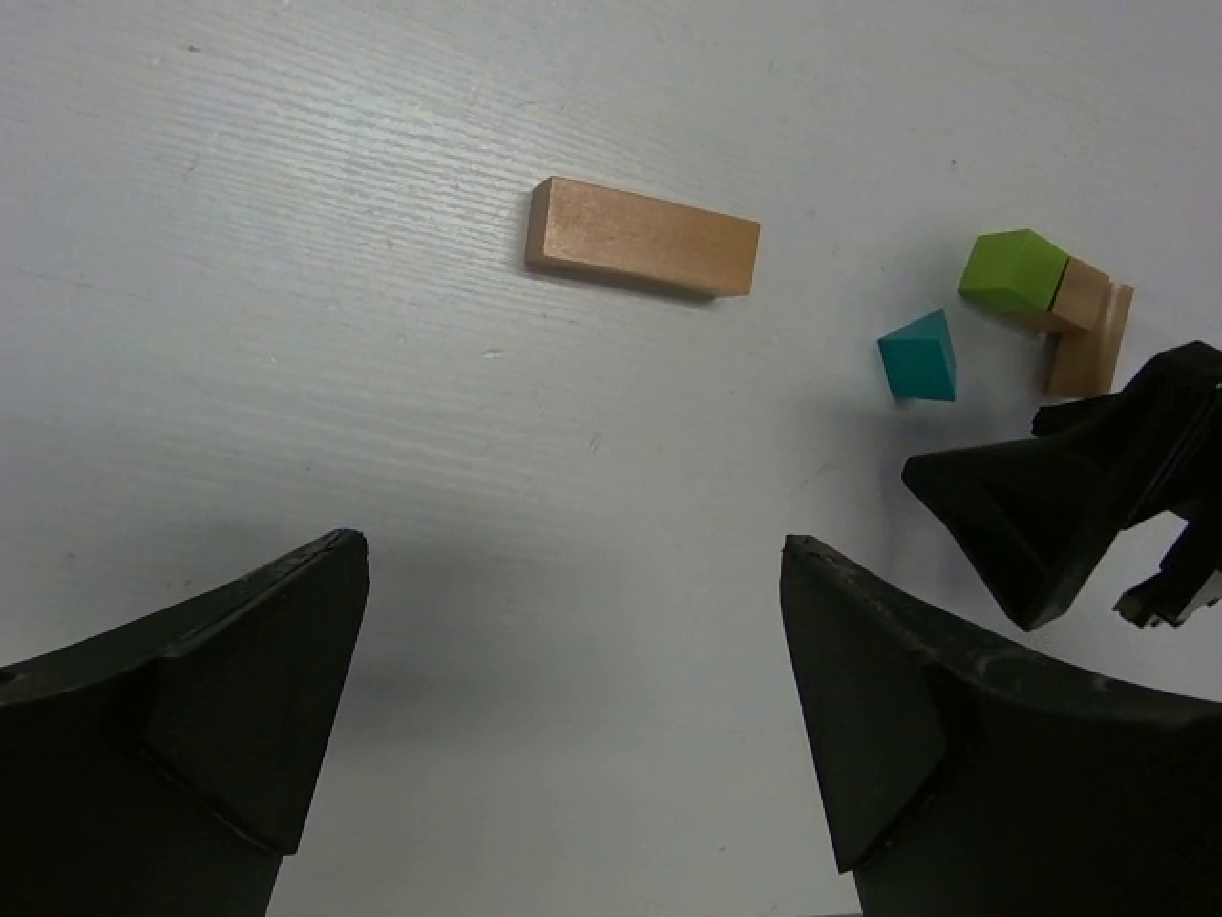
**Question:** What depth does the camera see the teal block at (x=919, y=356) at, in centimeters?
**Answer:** I'd say 29.2 cm.

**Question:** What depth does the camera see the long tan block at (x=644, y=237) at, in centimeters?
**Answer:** I'd say 24.3 cm.

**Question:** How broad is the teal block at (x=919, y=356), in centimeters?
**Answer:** Somewhere near 2.7 cm.

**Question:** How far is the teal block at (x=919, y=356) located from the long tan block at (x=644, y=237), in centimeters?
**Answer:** Estimated: 12.5 cm.

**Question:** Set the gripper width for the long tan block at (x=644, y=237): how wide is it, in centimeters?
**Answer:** Just about 2.9 cm.

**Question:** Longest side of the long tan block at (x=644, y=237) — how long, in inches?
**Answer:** 3.1 in end to end.

